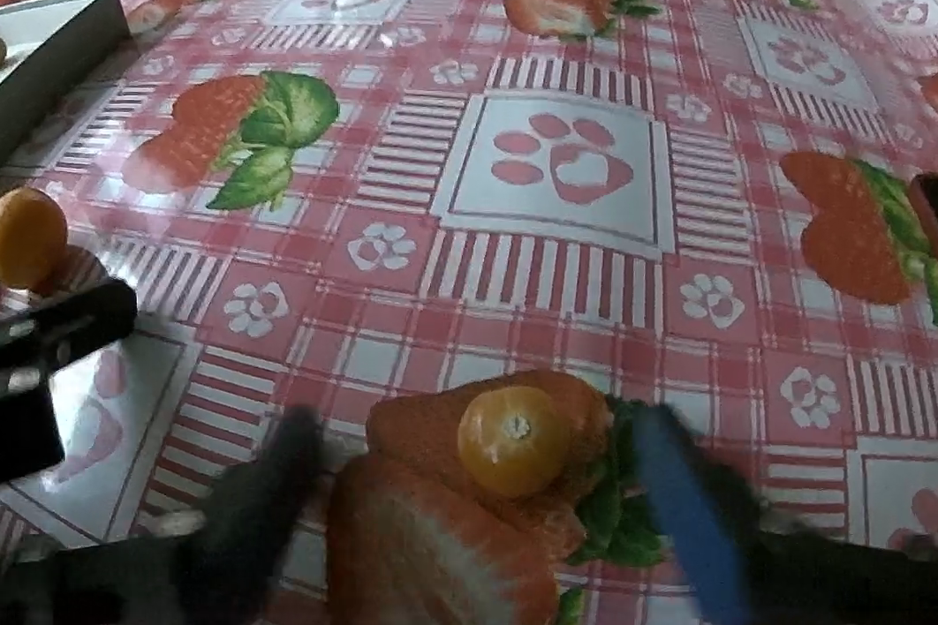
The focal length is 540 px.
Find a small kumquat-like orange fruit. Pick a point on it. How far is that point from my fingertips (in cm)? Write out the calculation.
Where the fingertips would meet: pixel (484, 425), depth ≈ 12.9 cm
Small kumquat-like orange fruit: pixel (514, 441), depth ≈ 9.5 cm
Forward = object depth - fingertip depth = 9.5 - 12.9 = -3.4 cm
Right of the fingertips ≈ 0.5 cm
Down from the fingertips ≈ -0.7 cm
Straight-line distance = √(forward² + right² + down²) = √((-3.4)² + 0.5² + (-0.7)²) = 3.5 cm
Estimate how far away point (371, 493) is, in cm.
10.2
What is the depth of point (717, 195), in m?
0.153
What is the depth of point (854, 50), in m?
0.225
